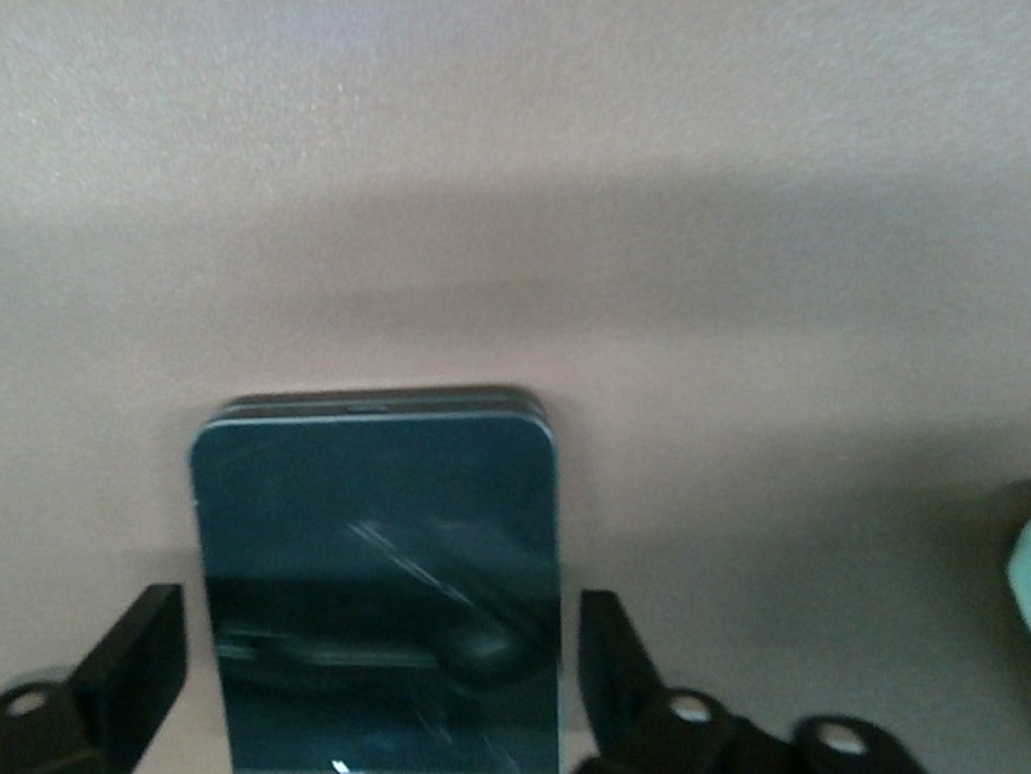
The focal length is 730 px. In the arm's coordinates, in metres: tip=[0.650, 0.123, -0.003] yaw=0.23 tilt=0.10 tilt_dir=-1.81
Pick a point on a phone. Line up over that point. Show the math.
Phone: at (379, 580)
Where the gripper would land: (388, 611)
Error right in the picture ≈ 0.001 m
Error up in the picture ≈ 0.017 m
Picture right, in the arm's axes = (cos(yaw), sin(yaw)) = (cos(0.23), sin(0.23)) = (0.974, 0.228)
Picture up, in the arm's axes = (-sin(yaw), cos(yaw)) = (-0.228, 0.974)
Move = error right × picture right + error up × picture up = 0.001 × (0.974, 0.228) + 0.017 × (-0.228, 0.974) = (-0.003, 0.017) m
Target = tip + move = (0.650, 0.123) + (-0.003, 0.017) = (0.647, 0.140) m
Length of the move = √((-0.003)² + 0.017²) = 0.017 m
Lined up to begin with (within 0.02 m)? 0.017 < 0.02, so yes
